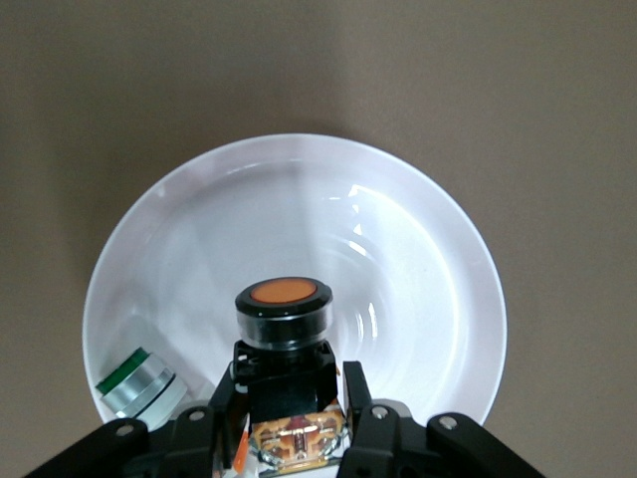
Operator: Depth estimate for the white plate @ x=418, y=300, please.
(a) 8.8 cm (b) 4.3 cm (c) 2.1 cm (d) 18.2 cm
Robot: d
